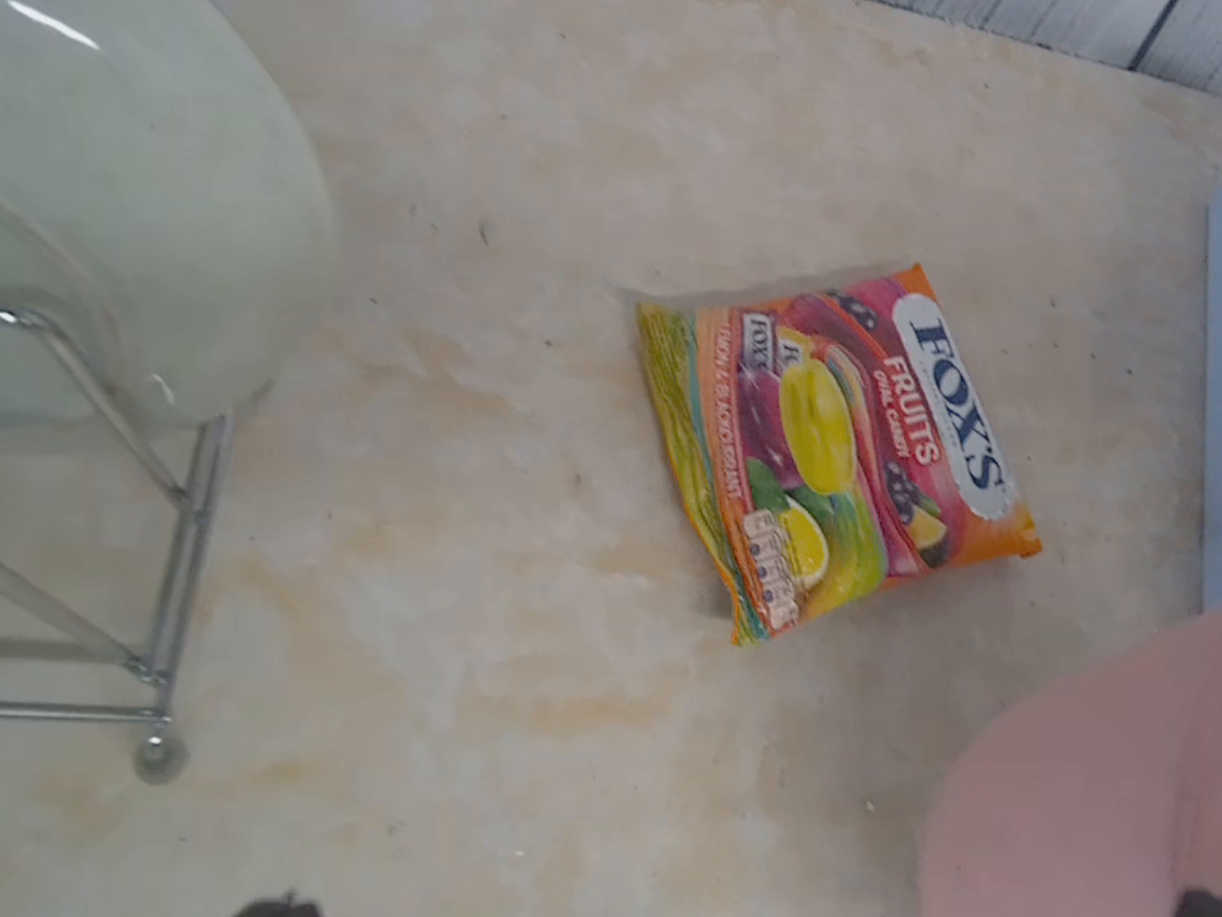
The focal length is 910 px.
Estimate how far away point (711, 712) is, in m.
0.322
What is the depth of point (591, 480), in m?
0.338
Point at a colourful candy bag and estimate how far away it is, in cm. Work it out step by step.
Location: (838, 460)
Endpoints: (789, 295), (881, 585)
Size in pixels = sqrt((881 - 789)**2 + (585 - 295)**2) = 304 px
Actual size ~ 11.3 cm
Depth = focal length * actual size / size in pixels = 910 * 11.3 / 304 = 33.8 cm
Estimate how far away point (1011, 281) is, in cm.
45.9
